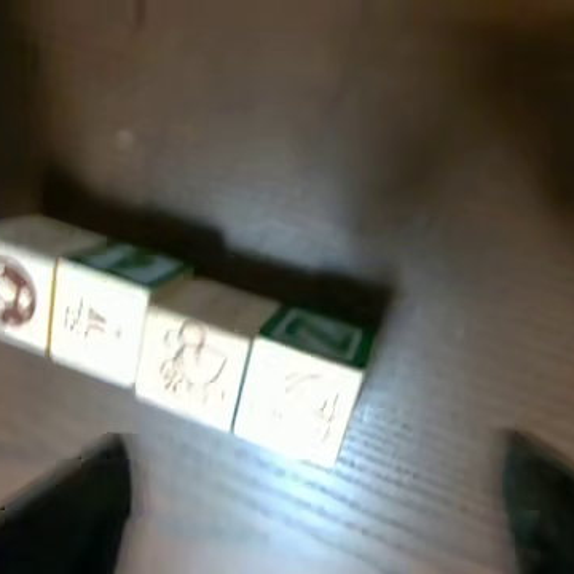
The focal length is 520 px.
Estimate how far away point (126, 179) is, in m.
0.162
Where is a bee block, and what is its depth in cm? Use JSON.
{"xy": [114, 276], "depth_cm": 13.9}
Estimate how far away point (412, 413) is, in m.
0.160
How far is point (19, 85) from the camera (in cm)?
16.3
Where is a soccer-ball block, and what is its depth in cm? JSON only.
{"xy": [15, 246], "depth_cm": 14.4}
